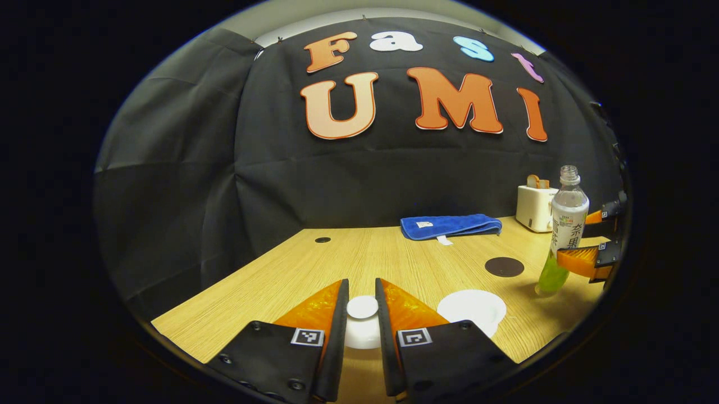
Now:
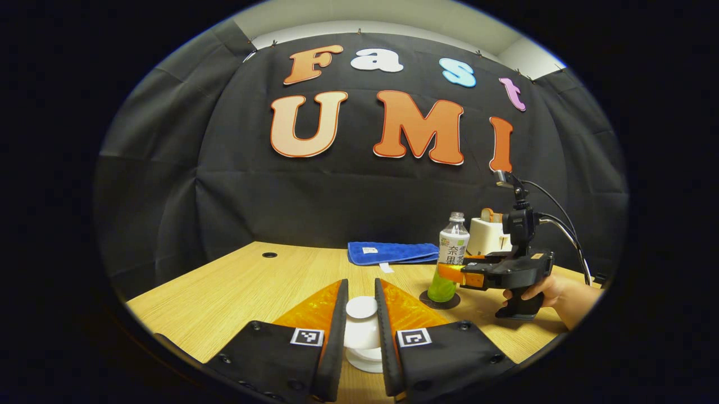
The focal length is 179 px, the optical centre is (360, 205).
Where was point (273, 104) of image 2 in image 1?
[302, 92]
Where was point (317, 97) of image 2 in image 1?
[347, 80]
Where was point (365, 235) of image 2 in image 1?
[418, 210]
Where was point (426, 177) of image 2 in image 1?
[471, 146]
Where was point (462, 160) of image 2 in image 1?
[502, 128]
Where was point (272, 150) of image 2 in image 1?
[311, 135]
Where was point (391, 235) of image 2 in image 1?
[444, 207]
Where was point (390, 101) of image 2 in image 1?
[421, 76]
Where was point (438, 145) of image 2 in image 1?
[477, 115]
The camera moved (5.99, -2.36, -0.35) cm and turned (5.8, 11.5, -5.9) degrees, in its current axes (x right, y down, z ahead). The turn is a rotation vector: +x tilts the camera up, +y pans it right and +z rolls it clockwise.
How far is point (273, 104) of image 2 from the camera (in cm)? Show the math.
In image 1: (302, 92)
Lens distortion: too large to triangulate
Depth by eye ≈ 55.7 cm
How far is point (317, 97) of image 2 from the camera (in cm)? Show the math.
In image 1: (347, 80)
Lens distortion: too large to triangulate
Depth by eye ≈ 56.8 cm
